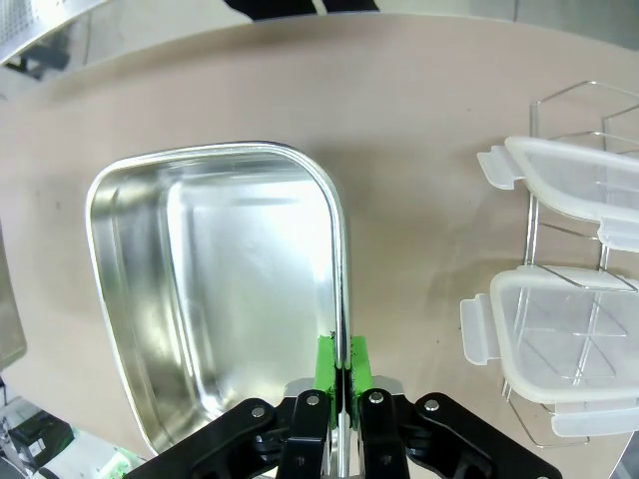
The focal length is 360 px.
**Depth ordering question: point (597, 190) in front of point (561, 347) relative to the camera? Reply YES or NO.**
YES

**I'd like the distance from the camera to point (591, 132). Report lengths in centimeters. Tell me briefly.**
Around 26.8cm.

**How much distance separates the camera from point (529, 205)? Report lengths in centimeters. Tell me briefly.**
29.7cm from the camera.

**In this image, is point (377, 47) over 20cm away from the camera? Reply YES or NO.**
YES

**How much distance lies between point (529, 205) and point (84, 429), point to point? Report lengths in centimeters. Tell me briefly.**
It's about 75.8cm.

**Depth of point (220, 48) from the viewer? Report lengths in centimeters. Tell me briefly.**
About 33.2cm from the camera.

